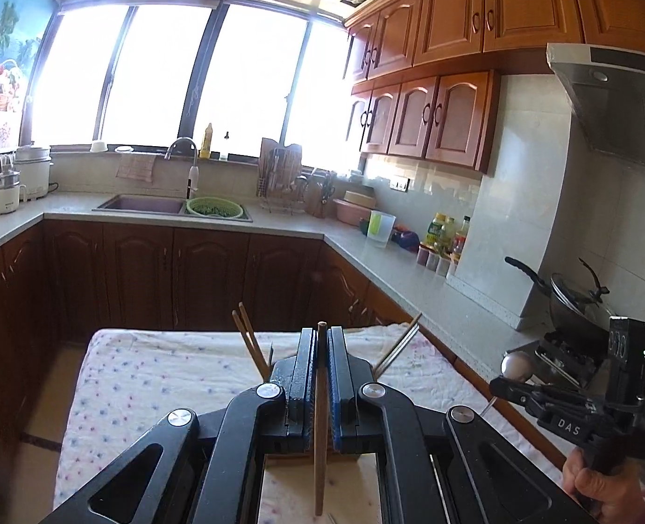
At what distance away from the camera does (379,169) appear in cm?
201.8

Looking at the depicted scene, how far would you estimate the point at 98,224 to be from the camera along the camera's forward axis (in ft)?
3.263

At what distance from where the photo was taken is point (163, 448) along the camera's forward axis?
52 mm

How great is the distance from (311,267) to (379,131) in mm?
862

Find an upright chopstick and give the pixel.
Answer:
[319, 428]

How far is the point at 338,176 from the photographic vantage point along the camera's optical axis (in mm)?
1950

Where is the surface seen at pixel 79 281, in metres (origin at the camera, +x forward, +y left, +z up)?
(1.028, 1.180, -0.096)

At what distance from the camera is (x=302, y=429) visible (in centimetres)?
6.6

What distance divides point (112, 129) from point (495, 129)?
2.180 m

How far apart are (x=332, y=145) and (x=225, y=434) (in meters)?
2.144

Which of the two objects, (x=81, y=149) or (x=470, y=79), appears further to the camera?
(x=81, y=149)

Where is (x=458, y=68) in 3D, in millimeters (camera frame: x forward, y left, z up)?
(899, -566, 798)

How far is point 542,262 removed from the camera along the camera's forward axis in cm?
71.2

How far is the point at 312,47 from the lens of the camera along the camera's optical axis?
169.4 centimetres

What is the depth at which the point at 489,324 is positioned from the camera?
77.8cm

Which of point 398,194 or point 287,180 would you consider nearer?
point 287,180

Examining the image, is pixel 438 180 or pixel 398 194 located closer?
pixel 438 180

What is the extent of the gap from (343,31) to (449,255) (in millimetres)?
1823
